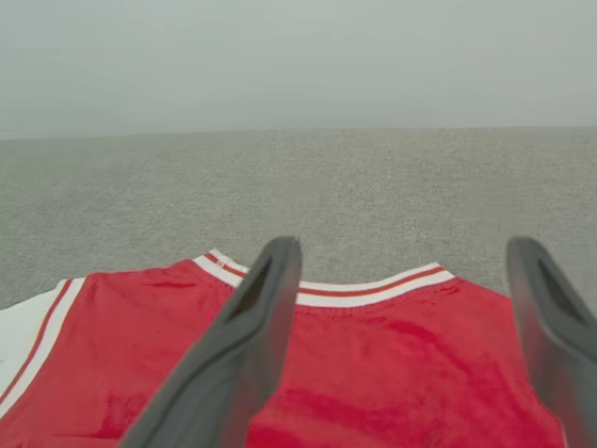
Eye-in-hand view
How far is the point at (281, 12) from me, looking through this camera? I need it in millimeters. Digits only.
610
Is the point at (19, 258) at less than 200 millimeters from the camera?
No
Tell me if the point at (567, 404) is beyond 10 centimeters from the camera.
No
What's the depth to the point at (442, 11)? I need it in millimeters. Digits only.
544
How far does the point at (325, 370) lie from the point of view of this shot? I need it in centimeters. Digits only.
25.4
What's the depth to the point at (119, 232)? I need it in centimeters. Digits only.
39.8
